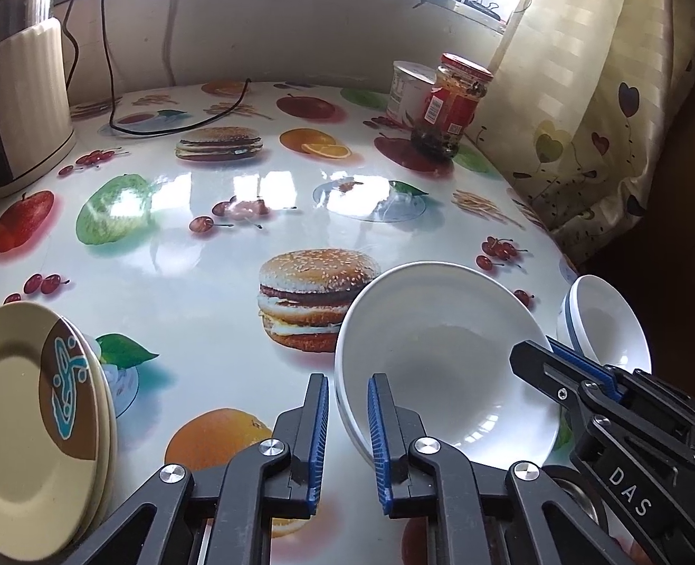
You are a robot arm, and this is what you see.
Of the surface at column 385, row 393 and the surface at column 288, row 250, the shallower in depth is the surface at column 385, row 393.
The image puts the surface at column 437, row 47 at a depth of 46.5 centimeters.
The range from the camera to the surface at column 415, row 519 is 14.0 centimeters.
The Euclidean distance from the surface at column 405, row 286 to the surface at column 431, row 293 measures 1.6 centimeters.
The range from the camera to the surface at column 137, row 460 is 12.4 centimeters.
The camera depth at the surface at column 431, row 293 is 15.4 centimeters.
